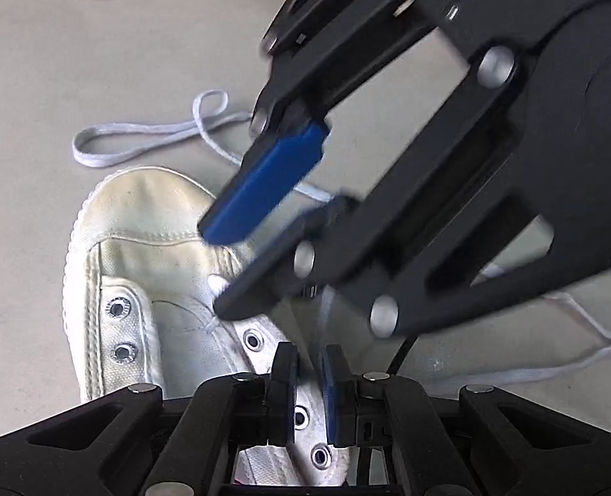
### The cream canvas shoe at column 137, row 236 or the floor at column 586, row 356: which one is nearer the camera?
The cream canvas shoe.

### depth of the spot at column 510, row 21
7.8cm.

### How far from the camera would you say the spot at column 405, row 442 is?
7.9cm.

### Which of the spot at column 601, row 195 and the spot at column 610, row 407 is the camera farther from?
The spot at column 610, row 407.

